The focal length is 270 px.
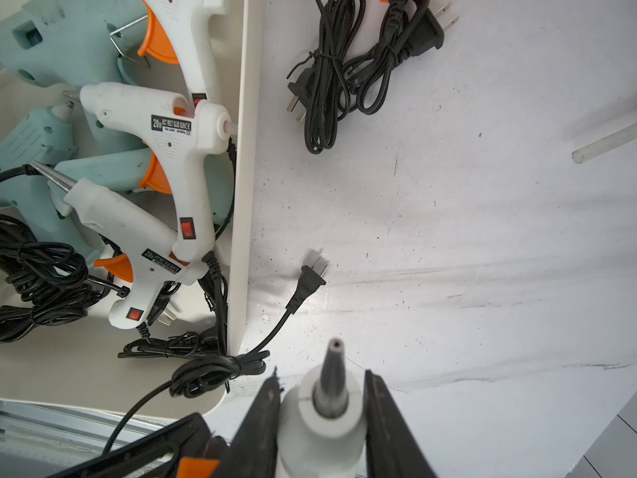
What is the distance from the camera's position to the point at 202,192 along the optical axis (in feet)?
0.65

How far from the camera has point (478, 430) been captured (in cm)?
33.9

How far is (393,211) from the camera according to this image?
26.1 cm

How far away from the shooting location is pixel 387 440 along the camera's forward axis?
6.7cm

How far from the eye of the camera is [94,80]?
0.20 m

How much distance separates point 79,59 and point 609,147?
44.0 centimetres

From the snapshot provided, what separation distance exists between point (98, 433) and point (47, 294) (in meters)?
0.20

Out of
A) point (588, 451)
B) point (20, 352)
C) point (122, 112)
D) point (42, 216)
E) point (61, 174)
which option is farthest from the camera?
point (588, 451)

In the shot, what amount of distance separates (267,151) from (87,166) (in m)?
0.14

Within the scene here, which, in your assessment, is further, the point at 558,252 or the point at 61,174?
the point at 558,252

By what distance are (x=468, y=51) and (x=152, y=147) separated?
0.848 feet

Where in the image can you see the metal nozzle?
(331, 364)

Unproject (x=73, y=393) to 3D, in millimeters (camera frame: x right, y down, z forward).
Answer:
(-213, 125, 236)

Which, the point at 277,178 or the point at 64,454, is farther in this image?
the point at 64,454

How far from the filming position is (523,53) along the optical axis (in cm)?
22.1

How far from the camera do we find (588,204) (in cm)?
25.6

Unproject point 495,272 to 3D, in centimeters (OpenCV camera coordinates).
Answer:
(18.7, 3.3, 27.8)

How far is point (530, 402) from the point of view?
32.6 cm

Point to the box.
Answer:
(240,166)
